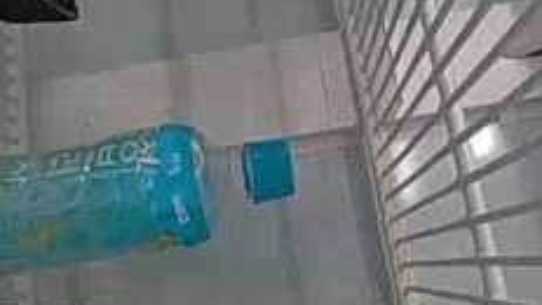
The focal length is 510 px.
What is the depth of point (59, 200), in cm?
23.6
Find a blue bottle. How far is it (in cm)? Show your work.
Pixel: (73, 205)
Opposite edges: (41, 156), (58, 263)
Size in the image = sqrt((58 - 41)^2 + (263 - 156)^2) = 108 px
Real size: about 5.2 cm
Depth = focal length * real size / size in the image = 510 * 5.2 / 108 = 24.6 cm
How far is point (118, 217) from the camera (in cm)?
23.6
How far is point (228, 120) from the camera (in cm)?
41.4
